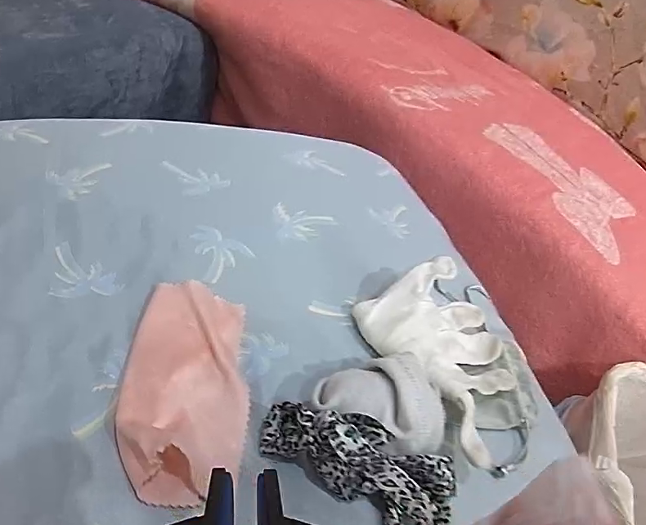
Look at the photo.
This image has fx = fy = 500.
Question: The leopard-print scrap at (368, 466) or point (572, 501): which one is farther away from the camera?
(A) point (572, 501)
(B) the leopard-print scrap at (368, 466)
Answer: B

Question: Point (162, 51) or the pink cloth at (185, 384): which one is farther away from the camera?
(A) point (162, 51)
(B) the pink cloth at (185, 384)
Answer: A

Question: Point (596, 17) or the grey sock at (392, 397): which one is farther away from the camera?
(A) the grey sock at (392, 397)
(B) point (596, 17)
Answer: B

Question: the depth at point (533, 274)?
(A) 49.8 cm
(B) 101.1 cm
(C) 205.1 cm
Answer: A

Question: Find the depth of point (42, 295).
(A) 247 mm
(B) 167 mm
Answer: A

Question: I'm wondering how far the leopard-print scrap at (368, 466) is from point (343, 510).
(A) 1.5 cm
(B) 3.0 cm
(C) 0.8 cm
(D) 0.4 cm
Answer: B

